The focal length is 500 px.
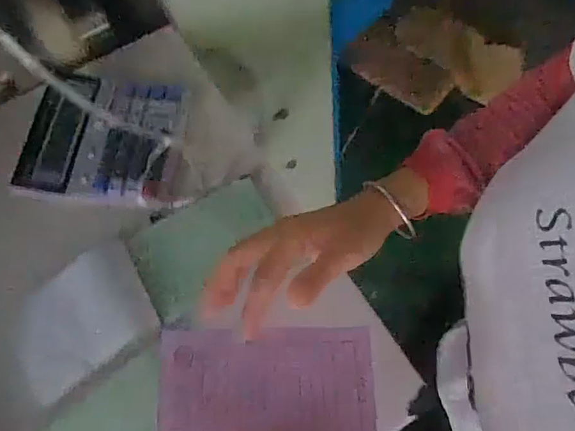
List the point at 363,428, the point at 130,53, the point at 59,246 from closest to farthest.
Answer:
the point at 363,428 → the point at 59,246 → the point at 130,53

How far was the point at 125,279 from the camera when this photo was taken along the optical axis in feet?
1.699

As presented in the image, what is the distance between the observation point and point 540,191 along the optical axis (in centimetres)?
27.2

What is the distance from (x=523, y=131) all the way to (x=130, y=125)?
404 millimetres

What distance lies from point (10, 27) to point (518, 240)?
0.637m

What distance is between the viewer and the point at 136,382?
1.573 feet

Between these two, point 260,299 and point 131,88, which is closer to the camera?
point 260,299

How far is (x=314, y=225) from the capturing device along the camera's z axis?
1.170 feet

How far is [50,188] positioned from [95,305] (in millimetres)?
139

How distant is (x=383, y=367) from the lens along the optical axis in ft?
1.530

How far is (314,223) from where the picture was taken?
0.357 m

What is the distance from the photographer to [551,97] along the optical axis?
37.8 cm

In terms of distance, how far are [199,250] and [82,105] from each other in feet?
0.699

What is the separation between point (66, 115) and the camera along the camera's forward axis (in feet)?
1.847

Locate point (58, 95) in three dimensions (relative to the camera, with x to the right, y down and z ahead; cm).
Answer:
(-25.3, -13.3, 56.7)

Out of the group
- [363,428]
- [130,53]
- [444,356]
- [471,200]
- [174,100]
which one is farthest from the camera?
[130,53]

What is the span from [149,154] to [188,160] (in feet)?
0.137

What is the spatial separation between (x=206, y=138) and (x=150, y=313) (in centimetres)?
19.9

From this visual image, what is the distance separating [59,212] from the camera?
1.762 feet

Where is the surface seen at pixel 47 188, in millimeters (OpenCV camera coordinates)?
(-255, -29, 547)

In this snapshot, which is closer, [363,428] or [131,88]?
[363,428]

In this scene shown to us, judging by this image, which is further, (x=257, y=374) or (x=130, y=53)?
(x=130, y=53)

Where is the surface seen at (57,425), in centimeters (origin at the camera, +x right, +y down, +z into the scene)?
(-20.5, 18.8, 46.0)
